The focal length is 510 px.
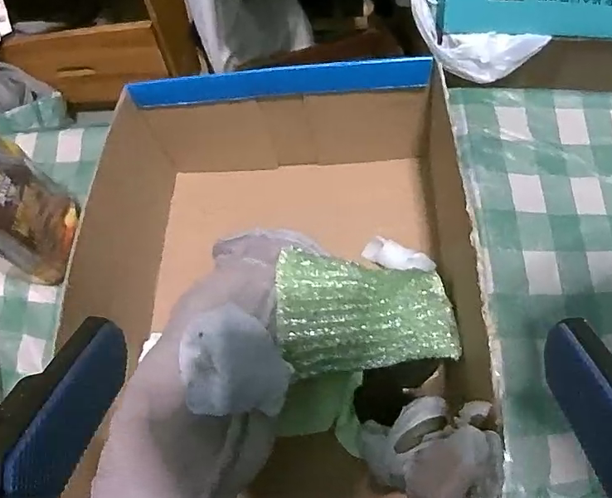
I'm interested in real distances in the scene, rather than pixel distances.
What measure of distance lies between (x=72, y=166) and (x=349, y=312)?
320 millimetres

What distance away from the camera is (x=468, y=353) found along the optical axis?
263 millimetres

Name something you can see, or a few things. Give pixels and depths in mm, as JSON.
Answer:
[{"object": "fluffy blue-grey sock", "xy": [229, 369], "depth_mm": 230}, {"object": "long pale grey sock", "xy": [171, 444], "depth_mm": 237}, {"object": "crumpled white plastic bag", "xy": [444, 485], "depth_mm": 177}, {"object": "glittery green knitted cloth", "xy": [366, 311], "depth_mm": 286}]

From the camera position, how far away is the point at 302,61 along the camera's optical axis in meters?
0.815

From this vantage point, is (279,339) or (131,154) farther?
(131,154)

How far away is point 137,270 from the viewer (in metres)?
0.361

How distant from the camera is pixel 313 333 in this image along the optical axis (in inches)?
10.77

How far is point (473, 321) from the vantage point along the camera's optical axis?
0.831 feet

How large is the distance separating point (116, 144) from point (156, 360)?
0.508ft

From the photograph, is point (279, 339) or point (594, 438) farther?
point (279, 339)

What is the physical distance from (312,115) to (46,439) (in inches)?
12.46

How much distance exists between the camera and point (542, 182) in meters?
0.387

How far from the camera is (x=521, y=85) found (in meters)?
0.620

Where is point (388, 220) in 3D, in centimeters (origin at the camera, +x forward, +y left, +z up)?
(38.9, -6.4, 2.2)

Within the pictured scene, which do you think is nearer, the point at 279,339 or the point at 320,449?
the point at 279,339

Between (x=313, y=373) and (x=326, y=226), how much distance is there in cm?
15.3

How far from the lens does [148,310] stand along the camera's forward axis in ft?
1.232

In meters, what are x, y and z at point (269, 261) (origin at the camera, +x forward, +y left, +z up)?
(0.309, 0.022, -0.008)
